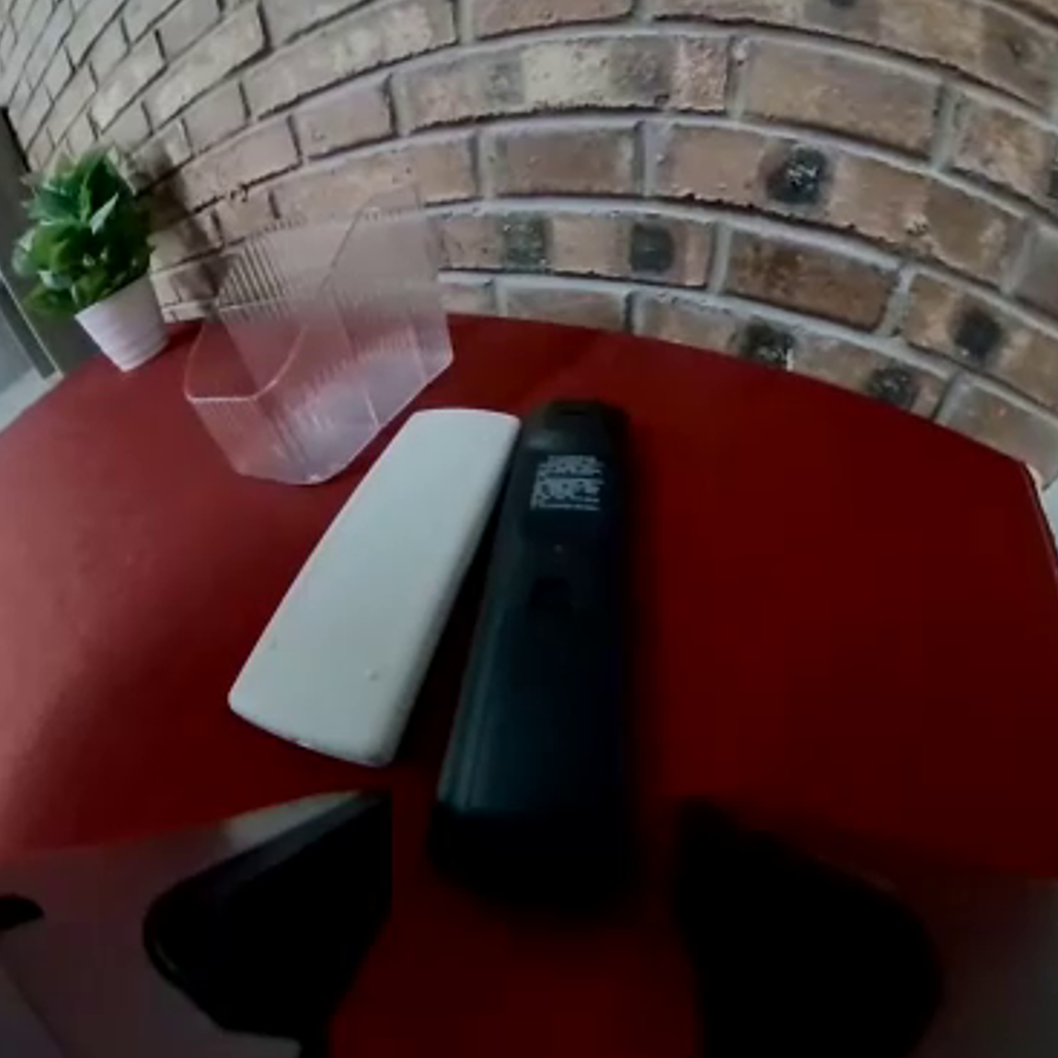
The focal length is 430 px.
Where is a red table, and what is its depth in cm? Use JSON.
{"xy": [854, 583], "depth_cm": 14.7}
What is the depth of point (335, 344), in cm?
17.8
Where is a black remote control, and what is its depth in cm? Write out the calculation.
Pixel: (543, 627)
Edge pixels: (471, 655), (629, 655)
Size in the image = 629 − 471 = 158 px
True size ≈ 4.7 cm
Depth = focal length × true size ÷ size in the image = 430 × 4.7 ÷ 158 = 12.8 cm
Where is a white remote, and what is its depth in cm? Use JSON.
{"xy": [373, 583], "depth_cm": 15.0}
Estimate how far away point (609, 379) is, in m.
0.242
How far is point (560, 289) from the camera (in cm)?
30.8
